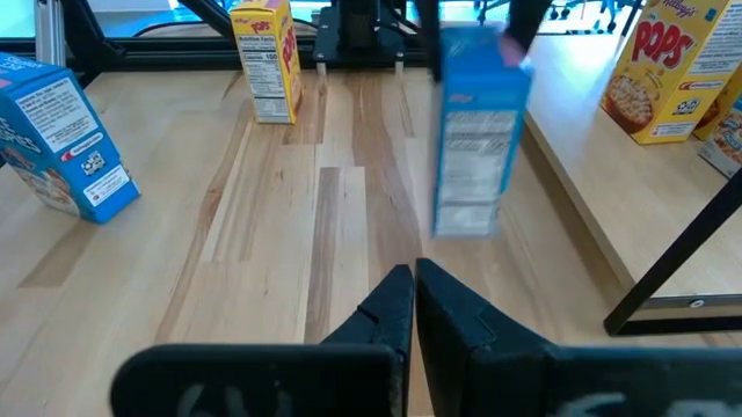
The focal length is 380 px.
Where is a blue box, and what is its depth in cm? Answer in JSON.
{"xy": [485, 87], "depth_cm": 18.8}
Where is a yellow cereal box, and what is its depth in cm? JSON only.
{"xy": [269, 85], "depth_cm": 39.6}
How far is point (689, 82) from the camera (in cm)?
28.6
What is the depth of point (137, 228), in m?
0.316
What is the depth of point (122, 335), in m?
0.249
